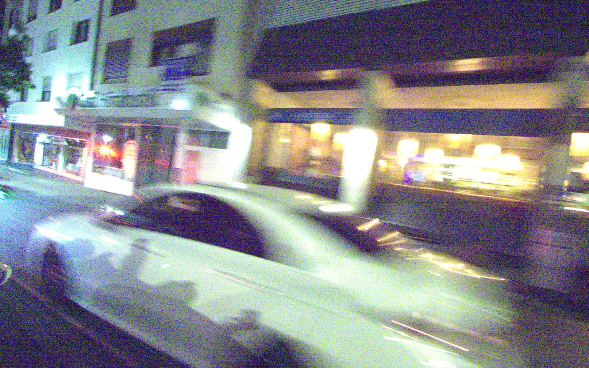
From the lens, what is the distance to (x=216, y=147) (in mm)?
9940

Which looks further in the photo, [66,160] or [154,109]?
[66,160]

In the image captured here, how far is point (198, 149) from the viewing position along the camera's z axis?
412 inches

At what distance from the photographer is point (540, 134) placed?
581cm

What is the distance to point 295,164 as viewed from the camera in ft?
38.7

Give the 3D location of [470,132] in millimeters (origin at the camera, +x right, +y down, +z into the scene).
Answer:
(3715, -1218, 6437)

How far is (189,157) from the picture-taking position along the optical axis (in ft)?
35.5

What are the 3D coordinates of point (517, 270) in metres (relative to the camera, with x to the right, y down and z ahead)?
(4.01, 1.35, 5.49)

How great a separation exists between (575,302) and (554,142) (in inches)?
102

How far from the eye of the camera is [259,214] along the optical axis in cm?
215

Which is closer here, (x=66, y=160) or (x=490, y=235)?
(x=490, y=235)

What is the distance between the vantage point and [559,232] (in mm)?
4878

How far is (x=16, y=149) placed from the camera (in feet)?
70.8

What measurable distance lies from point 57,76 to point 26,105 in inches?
191

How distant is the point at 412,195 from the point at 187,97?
5.38 m

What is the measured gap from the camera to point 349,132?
15.2m

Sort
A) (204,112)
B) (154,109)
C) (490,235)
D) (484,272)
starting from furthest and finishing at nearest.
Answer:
(154,109) > (204,112) > (490,235) > (484,272)

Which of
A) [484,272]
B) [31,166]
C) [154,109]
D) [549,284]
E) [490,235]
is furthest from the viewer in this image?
[31,166]

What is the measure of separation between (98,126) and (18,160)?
1250 cm

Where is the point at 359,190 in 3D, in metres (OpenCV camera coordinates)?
(1.51, -0.04, 7.14)

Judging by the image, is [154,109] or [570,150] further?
[154,109]

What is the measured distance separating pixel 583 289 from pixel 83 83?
20.1m

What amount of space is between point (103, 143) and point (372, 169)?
1381 cm
